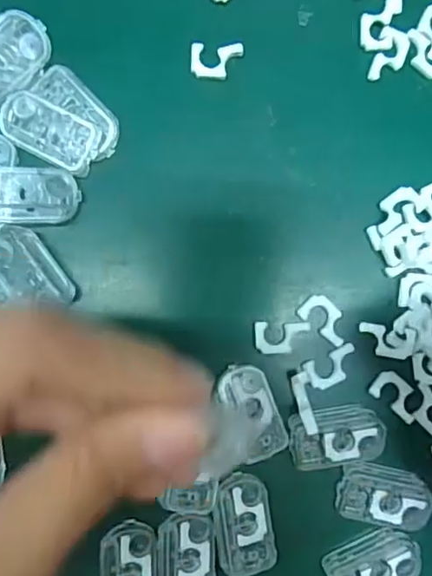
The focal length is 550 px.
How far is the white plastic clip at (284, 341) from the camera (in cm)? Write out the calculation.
Edges: (253, 329), (309, 330)
Actual size ≈ 2.2 cm
Size in pixels = sqrt((309 - 253)^2 + (330 - 329)^2) = 56 px
Distance from the camera = focal length * actual size / size in pixels = 550 * 2.2 / 56 = 21.6 cm
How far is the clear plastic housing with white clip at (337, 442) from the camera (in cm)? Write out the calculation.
Edges: (289, 443), (386, 428)
Actual size ≈ 3.8 cm
Size in pixels = sqrt((386 - 289)^2 + (443 - 428)^2) = 98 px
Distance from the camera = focal length * actual size / size in pixels = 550 * 3.8 / 98 = 21.3 cm
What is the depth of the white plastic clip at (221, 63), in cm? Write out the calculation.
Edges: (190, 54), (243, 54)
Actual size ≈ 2.1 cm
Size in pixels = 243 - 190 = 53 px
Distance from the camera = focal length * actual size / size in pixels = 550 * 2.1 / 53 = 21.8 cm
